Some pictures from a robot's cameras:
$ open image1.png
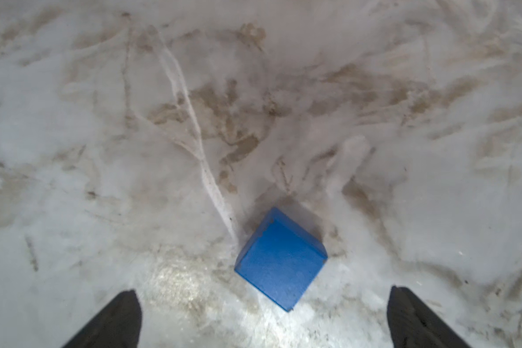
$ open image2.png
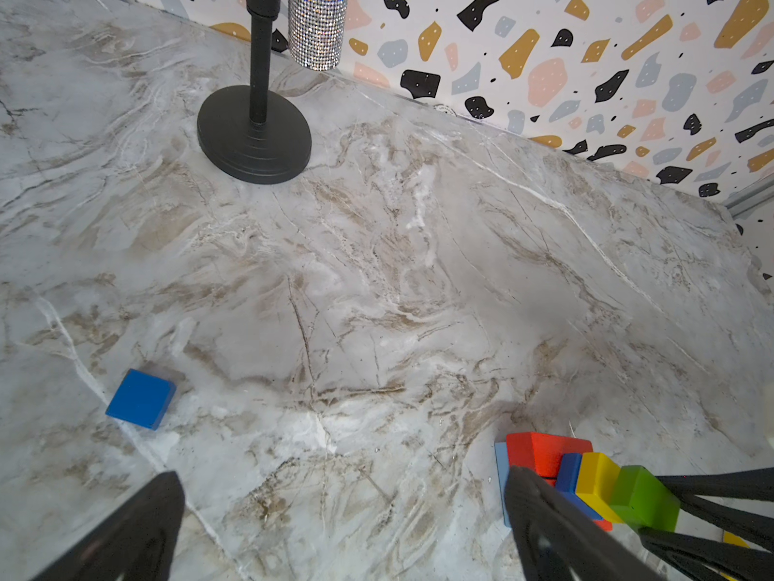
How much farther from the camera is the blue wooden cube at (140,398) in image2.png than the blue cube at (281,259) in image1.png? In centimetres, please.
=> 8.9
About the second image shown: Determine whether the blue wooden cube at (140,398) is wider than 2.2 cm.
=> Yes.
